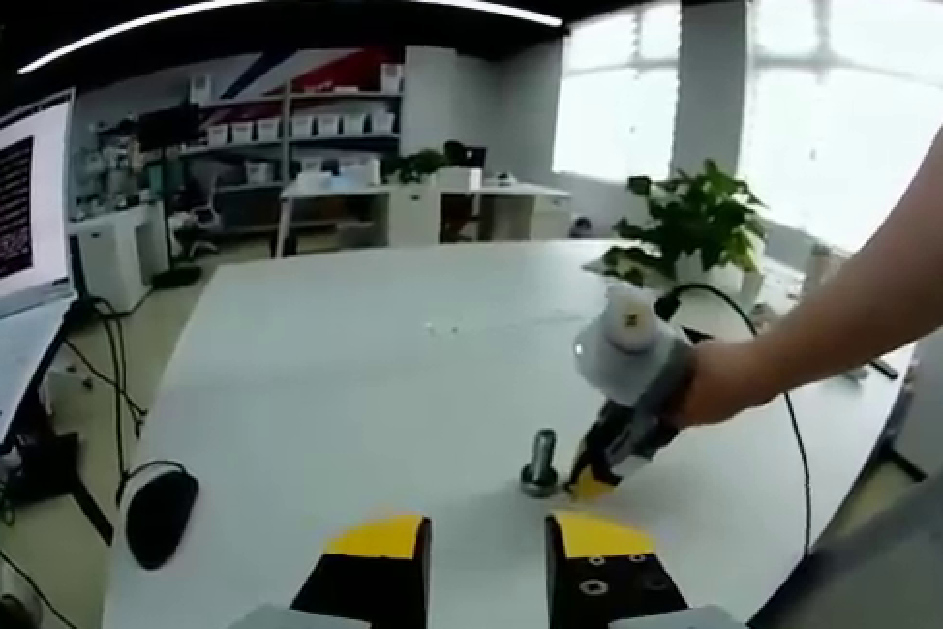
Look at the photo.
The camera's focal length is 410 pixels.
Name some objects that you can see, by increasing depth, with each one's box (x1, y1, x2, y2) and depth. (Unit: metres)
1. green potted plant: [602, 161, 765, 286], 0.926 m
2. white desk: [275, 178, 571, 257], 2.969 m
3. green potted plant: [381, 149, 449, 184], 3.193 m
4. white storage bin: [188, 74, 213, 106], 3.642 m
5. white storage bin: [290, 116, 316, 139], 4.279 m
6. white storage bin: [316, 114, 341, 137], 4.373 m
7. white storage bin: [380, 64, 403, 93], 4.457 m
8. white storage bin: [343, 112, 368, 135], 4.510 m
9. white storage bin: [370, 110, 395, 135], 4.695 m

